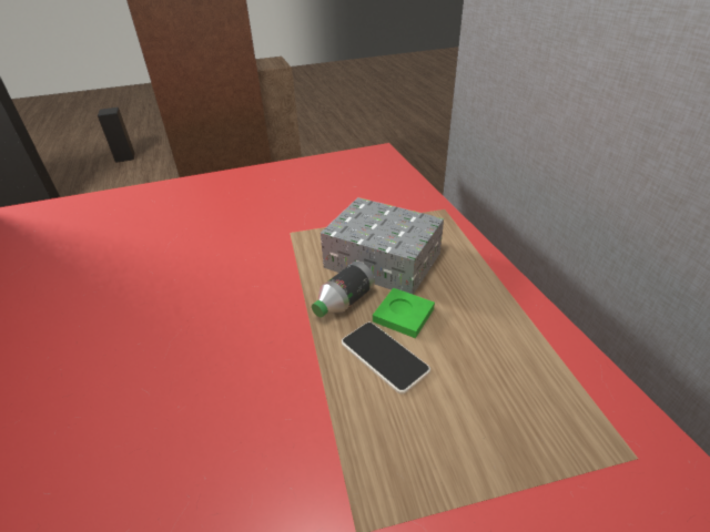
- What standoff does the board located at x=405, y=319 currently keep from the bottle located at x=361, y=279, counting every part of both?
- about 3.4 centimetres
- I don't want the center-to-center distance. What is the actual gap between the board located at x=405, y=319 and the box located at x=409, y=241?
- about 1.1 centimetres
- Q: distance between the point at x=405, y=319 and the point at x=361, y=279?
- about 11.2 centimetres
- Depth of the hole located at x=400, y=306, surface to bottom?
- about 0.6 centimetres
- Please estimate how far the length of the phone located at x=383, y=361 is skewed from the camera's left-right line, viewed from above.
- about 48 degrees
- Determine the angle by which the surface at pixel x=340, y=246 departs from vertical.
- about 0 degrees
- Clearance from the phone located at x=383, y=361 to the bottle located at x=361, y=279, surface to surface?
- about 4.3 centimetres
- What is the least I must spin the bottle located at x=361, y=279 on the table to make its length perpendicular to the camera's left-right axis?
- about 41 degrees
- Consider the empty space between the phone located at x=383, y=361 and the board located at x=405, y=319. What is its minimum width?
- about 0.7 centimetres
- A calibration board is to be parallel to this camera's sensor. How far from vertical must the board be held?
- about 38 degrees
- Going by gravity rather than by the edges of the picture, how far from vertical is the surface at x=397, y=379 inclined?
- about 89 degrees
